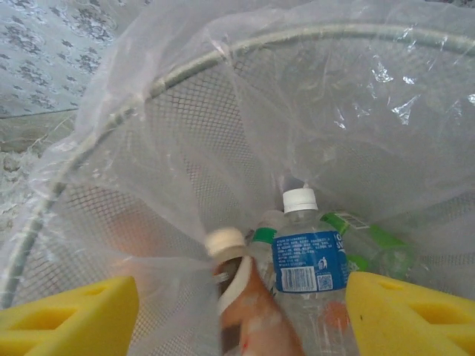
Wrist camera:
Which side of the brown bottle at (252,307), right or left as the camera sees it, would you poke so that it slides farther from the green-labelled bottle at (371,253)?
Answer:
right
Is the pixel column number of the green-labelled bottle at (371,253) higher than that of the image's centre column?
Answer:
yes
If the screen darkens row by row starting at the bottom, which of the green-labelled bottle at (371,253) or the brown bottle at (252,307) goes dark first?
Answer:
the brown bottle
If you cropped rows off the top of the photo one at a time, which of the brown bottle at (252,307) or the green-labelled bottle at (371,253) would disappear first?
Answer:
the green-labelled bottle
